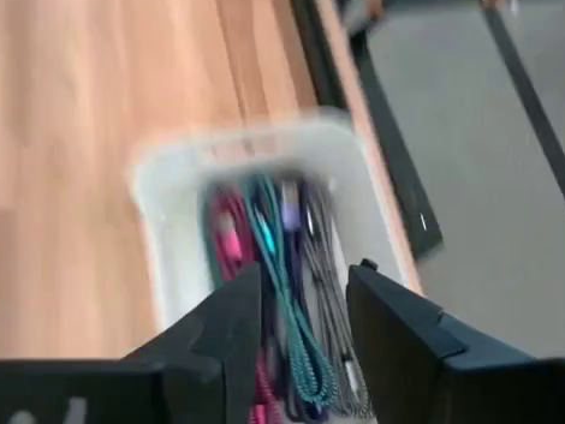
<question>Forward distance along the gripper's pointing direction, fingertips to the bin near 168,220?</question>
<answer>16.3 centimetres along the approach axis.</answer>
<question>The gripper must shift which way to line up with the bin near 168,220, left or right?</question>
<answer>Looks like left.</answer>
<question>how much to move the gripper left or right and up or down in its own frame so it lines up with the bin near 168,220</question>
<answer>You'd move 8.4 centimetres left and 4.9 centimetres down.</answer>
